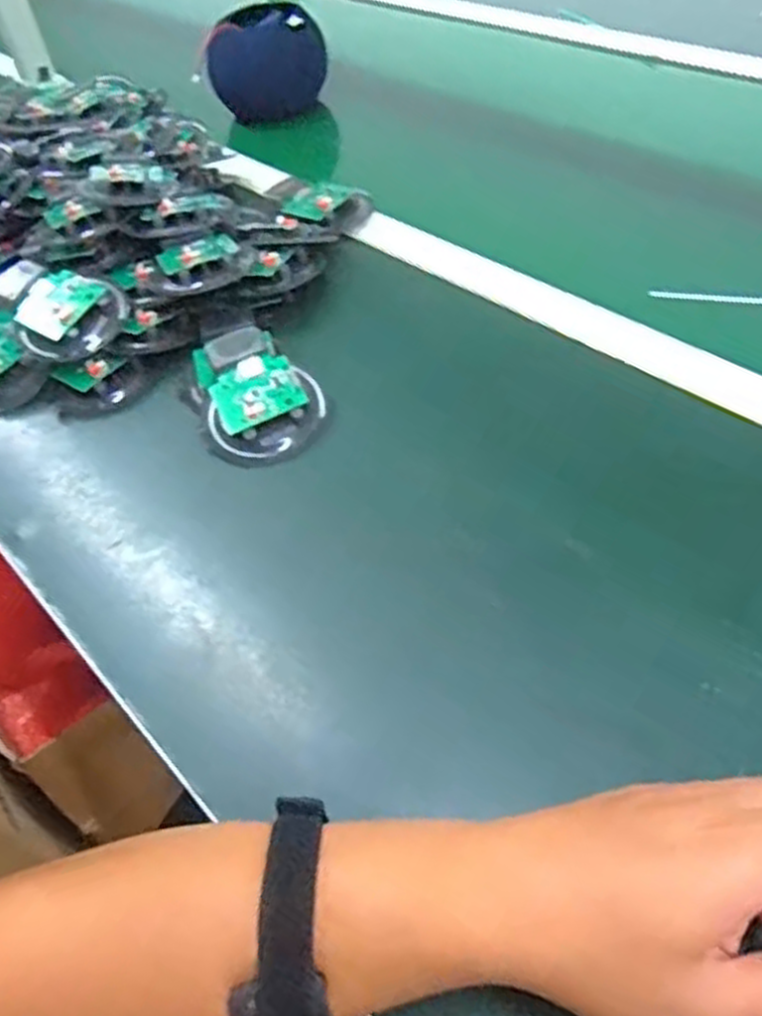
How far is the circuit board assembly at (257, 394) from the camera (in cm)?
57.1
